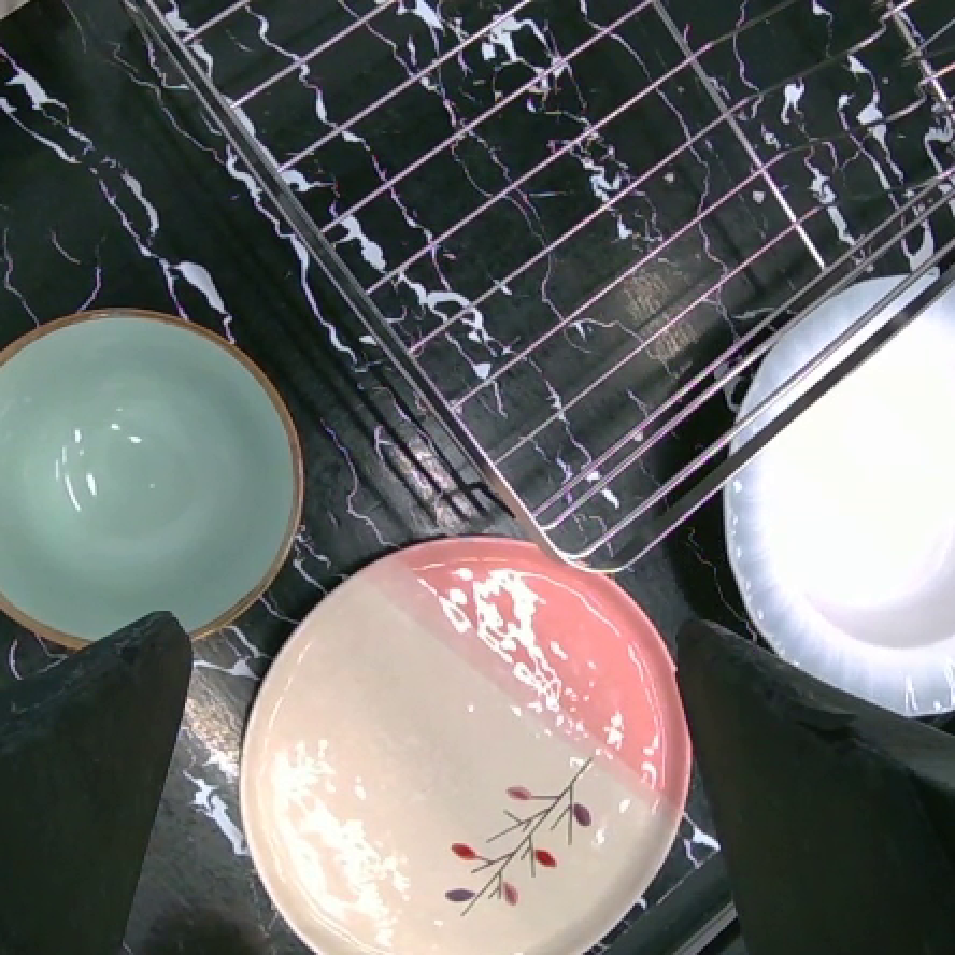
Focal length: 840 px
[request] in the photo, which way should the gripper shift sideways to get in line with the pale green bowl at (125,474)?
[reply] left
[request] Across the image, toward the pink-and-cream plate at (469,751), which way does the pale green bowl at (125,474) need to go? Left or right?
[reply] right
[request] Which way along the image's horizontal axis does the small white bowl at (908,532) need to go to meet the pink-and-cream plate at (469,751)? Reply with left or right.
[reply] left
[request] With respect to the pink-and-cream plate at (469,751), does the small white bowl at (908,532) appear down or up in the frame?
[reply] up
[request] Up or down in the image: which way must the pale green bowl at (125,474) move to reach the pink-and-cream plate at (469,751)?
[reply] down
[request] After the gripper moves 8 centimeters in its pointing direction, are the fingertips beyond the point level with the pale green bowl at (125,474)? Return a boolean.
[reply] false
